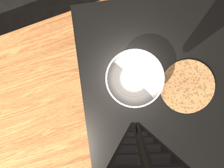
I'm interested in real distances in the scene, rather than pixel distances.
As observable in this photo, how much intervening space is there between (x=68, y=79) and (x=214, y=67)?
10.71 inches

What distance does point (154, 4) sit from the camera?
0.799ft

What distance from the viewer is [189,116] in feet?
0.822

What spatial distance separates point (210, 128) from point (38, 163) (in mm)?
346

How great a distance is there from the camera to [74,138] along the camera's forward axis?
282 mm

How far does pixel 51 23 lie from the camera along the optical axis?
0.887 feet

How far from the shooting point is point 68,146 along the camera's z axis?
285 millimetres

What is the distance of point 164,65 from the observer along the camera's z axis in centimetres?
24.9

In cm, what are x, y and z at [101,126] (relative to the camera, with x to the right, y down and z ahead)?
(-2.0, 8.3, 27.2)

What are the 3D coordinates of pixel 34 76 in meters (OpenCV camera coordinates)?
(-0.148, -0.015, 0.282)

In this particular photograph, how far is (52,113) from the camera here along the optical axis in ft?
0.930

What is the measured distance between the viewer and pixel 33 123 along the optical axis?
289 millimetres

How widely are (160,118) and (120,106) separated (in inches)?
3.14

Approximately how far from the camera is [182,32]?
24.1 cm

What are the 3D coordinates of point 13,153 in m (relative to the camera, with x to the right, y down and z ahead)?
(-0.197, 0.140, 0.299)
